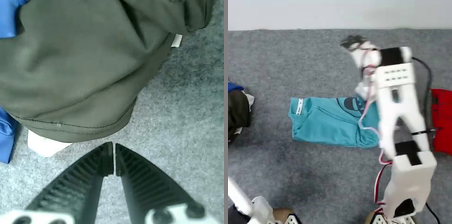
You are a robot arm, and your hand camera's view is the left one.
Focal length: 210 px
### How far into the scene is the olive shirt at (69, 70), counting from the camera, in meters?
0.149

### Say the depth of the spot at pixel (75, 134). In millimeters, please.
180

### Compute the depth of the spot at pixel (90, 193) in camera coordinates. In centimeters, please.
8.9

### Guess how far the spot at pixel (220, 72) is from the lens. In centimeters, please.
16.6

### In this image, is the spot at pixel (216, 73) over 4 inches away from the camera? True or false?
True

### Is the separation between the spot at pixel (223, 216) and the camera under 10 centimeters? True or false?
False

